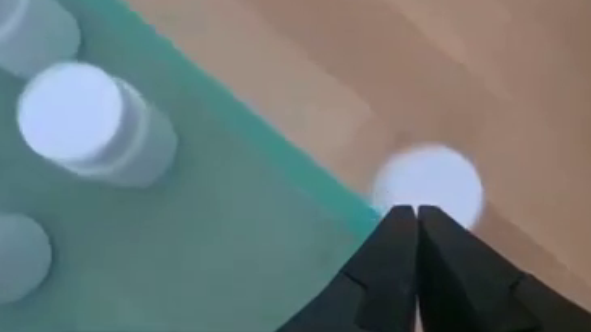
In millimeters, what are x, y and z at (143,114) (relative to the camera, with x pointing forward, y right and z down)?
(210, -58, -20)

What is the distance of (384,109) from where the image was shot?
261 mm

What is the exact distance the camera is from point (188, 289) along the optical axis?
0.825ft

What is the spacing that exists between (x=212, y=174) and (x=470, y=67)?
0.141 m

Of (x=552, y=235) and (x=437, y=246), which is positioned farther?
(x=552, y=235)

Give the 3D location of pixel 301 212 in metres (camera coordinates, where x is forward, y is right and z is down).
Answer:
(0.255, 0.004, 0.022)

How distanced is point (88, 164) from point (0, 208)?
0.296 ft

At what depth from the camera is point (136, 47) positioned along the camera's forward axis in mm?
270

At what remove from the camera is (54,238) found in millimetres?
257

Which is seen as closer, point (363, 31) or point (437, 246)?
point (437, 246)

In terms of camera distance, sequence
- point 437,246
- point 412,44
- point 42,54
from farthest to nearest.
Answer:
point 412,44 → point 42,54 → point 437,246

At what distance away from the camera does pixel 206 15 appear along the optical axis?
10.68 inches

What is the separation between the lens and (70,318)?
252 mm

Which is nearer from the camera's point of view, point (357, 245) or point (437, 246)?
point (437, 246)

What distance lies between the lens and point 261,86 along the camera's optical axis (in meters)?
0.265

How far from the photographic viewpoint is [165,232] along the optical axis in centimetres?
25.6

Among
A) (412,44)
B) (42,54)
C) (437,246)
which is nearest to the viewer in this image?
(437,246)

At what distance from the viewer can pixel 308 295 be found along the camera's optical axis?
249mm

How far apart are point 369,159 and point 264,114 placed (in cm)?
5.7

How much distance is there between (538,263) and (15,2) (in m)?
0.255

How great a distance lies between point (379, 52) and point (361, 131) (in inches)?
1.69

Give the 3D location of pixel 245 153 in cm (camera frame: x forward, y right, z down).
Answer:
(26.0, -2.3, -0.7)

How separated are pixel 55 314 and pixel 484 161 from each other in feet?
0.702
